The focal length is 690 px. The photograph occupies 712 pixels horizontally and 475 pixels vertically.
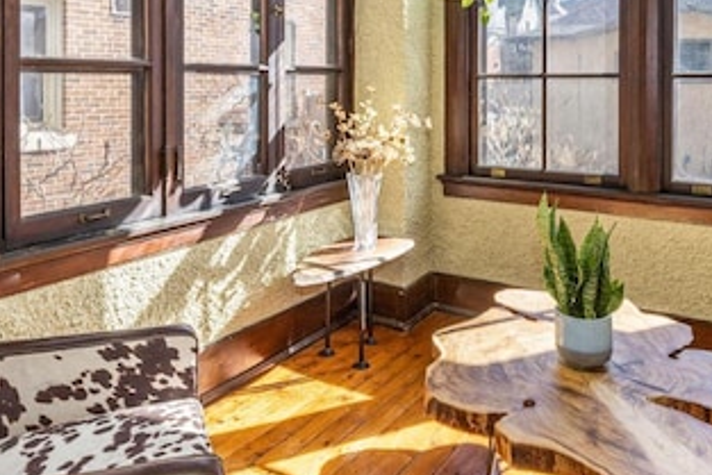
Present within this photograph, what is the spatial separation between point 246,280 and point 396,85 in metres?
1.26

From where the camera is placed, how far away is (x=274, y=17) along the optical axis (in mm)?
2917

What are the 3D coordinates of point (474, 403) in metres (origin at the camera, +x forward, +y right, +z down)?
(1.83, 0.29, 0.41)

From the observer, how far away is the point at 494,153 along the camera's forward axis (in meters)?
3.60

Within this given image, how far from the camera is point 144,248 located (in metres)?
2.39

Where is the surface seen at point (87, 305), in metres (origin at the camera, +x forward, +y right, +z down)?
(2.22, -0.85, 0.21)

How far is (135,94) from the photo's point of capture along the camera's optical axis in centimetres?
239

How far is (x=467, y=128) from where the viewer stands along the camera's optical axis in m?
3.62

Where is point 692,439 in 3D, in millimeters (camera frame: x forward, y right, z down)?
(1637, 744, 437)

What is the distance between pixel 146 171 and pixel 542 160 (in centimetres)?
196

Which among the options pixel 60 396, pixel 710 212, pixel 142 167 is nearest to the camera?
pixel 60 396

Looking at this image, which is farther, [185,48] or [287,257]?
[287,257]

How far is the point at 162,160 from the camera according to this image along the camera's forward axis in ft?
8.17

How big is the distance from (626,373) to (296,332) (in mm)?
1664

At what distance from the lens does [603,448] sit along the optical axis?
160 centimetres

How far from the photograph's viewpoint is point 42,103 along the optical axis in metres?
2.10

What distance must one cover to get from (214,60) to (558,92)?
1696mm

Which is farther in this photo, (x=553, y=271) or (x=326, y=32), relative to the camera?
(x=326, y=32)

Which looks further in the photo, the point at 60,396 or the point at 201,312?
the point at 201,312

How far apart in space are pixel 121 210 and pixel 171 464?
1368 mm

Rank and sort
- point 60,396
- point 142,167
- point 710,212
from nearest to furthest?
point 60,396
point 142,167
point 710,212

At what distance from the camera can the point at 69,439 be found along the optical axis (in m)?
1.58

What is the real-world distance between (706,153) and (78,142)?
260cm
